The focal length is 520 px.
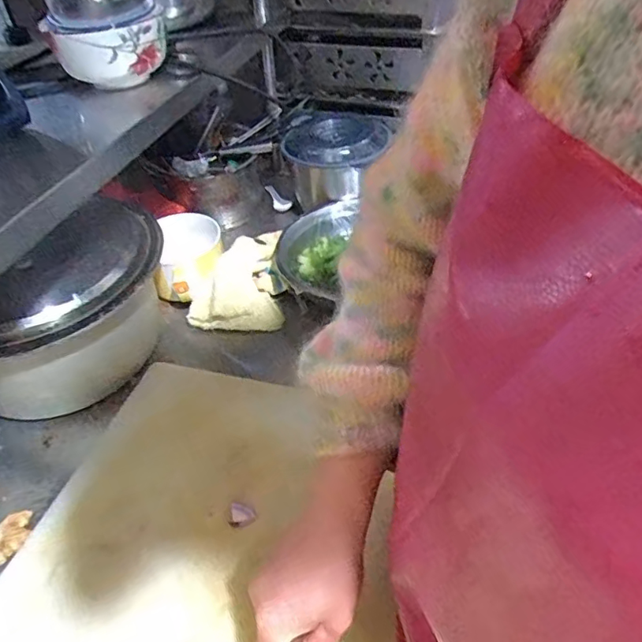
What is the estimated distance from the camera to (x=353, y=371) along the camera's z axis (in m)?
0.369

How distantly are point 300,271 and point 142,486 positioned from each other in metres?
0.382

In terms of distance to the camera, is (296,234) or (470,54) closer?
(470,54)

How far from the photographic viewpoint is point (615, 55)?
0.162 m

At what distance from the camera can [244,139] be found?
0.949m

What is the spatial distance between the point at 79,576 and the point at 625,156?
559mm

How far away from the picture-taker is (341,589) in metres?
0.363

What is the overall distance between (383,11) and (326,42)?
0.384ft

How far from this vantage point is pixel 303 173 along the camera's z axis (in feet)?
2.815

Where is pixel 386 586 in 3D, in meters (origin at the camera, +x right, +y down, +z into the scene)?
(0.057, 0.232, 0.468)

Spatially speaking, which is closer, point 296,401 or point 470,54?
point 470,54

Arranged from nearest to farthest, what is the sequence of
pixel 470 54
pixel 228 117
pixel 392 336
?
1. pixel 470 54
2. pixel 392 336
3. pixel 228 117

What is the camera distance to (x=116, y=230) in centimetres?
61.5

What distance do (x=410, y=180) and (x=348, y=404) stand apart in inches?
6.19

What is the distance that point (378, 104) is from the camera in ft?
3.279

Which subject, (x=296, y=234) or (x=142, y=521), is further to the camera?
(x=296, y=234)

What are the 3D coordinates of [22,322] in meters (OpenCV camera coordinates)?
(-0.314, 0.002, 0.549)

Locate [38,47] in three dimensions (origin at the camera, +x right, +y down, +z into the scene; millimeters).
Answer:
(-384, -371, 697)

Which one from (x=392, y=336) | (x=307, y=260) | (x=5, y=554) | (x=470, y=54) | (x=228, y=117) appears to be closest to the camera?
(x=470, y=54)

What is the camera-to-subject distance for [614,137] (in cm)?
16.4

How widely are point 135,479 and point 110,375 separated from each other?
180 millimetres

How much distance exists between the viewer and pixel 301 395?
0.647 metres

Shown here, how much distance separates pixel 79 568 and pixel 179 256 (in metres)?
0.487
